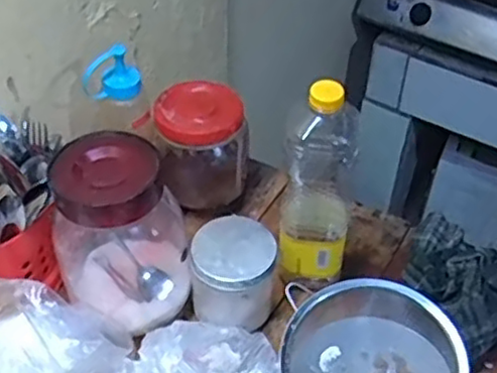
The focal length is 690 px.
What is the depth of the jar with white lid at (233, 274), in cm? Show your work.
Endpoints: (233, 214), (233, 327)
Real size ≈ 12.1 cm
Size in the image = 327 − 214 = 113 px
Distance = focal length × real size / size in the image = 690 × 12.1 / 113 = 73.9 cm
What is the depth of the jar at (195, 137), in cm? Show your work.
Endpoints: (200, 80), (200, 211)
Real size ≈ 16.0 cm
Size in the image = 211 − 80 = 131 px
Distance = focal length × real size / size in the image = 690 × 16.0 / 131 = 84.3 cm
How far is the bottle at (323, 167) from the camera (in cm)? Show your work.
Endpoints: (327, 77), (311, 281)
Real size ≈ 21.5 cm
Size in the image = √((327 − 311)² + (281 − 77)²) = 205 px
Distance = focal length × real size / size in the image = 690 × 21.5 / 205 = 72.4 cm
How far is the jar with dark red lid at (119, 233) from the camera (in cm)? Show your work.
Endpoints: (116, 131), (133, 336)
Real size ≈ 20.7 cm
Size in the image = √((133 − 116)² + (336 − 131)²) = 206 px
Distance = focal length × real size / size in the image = 690 × 20.7 / 206 = 69.3 cm
